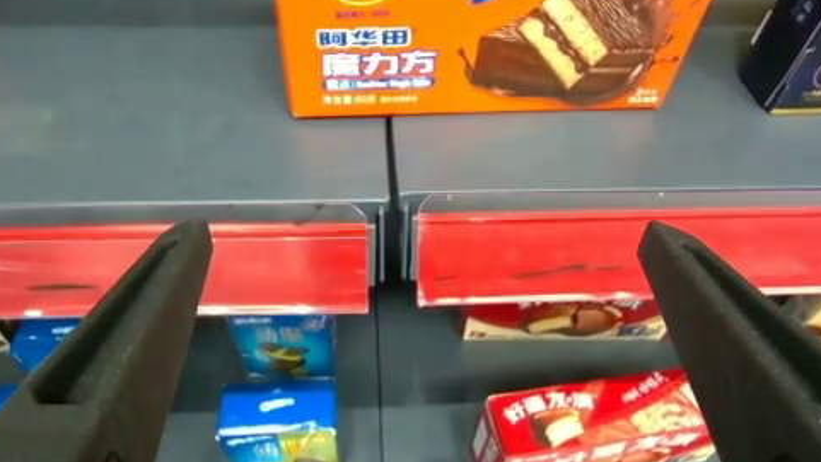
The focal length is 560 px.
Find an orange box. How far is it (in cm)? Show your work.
Location: (504, 24)
Opposite edges: (280, 33), (695, 33)
Size in pixels = 695 - 280 = 415 px
Actual size ≈ 17.9 cm
Depth = focal length · actual size / size in pixels = 560 · 17.9 / 415 = 24.2 cm
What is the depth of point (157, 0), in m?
0.331
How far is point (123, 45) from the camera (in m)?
0.304
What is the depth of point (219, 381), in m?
0.609
